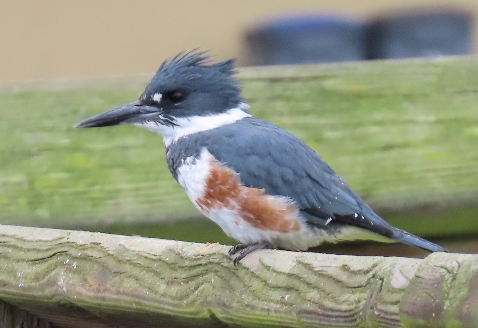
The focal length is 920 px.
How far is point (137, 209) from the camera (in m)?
0.655
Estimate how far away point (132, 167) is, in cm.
66.6
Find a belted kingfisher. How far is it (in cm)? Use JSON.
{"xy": [247, 165], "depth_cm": 71.3}
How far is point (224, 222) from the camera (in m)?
0.690
